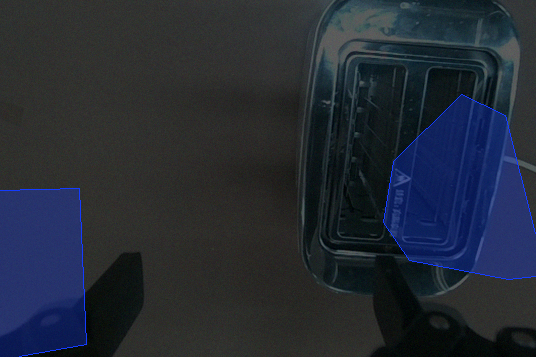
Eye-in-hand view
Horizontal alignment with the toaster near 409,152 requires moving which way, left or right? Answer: right
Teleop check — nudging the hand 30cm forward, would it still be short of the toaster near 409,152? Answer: no
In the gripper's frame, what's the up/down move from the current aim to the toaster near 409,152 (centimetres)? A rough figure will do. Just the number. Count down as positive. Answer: -2
